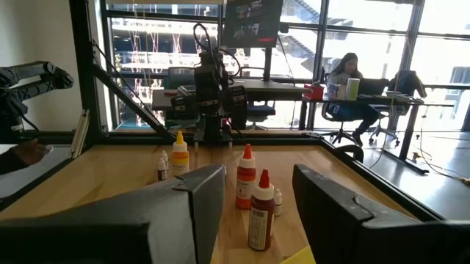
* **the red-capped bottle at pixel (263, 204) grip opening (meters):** 0.03
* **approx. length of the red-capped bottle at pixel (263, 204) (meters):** 0.12
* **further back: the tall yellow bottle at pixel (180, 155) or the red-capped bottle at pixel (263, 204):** tall yellow bottle
